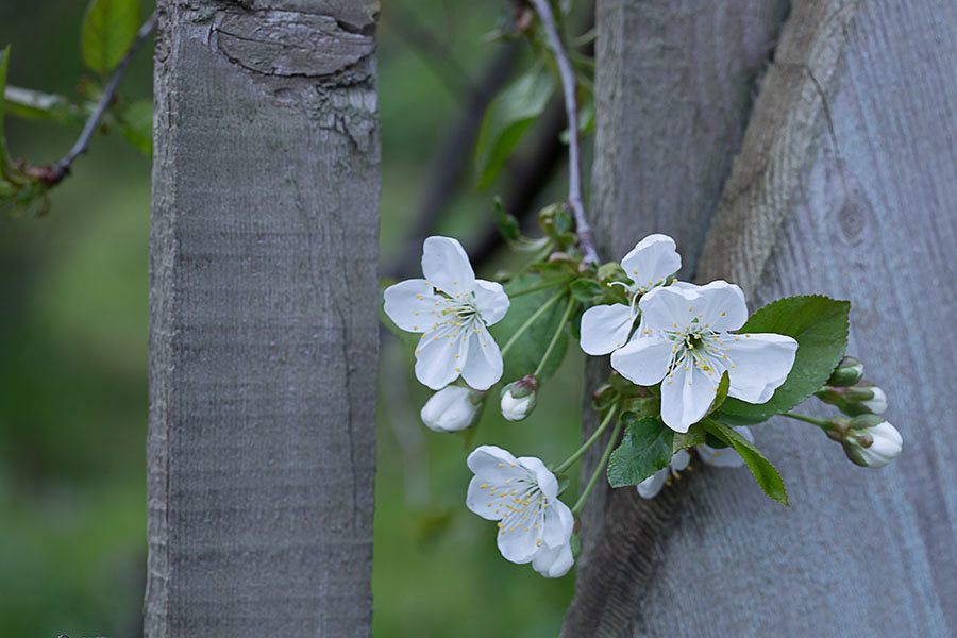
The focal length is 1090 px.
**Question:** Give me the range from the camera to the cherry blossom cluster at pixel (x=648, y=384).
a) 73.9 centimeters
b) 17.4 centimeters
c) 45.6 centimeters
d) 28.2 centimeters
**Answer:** b) 17.4 centimeters

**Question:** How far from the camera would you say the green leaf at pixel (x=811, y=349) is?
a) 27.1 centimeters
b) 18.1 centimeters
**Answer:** b) 18.1 centimeters

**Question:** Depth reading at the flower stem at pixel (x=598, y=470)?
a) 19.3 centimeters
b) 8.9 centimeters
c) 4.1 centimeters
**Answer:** a) 19.3 centimeters

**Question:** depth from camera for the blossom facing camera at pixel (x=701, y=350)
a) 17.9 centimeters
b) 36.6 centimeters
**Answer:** a) 17.9 centimeters

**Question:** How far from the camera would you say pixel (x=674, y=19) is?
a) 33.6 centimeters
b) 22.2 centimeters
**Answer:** b) 22.2 centimeters

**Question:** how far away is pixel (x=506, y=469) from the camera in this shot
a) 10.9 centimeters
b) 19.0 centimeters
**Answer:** b) 19.0 centimeters

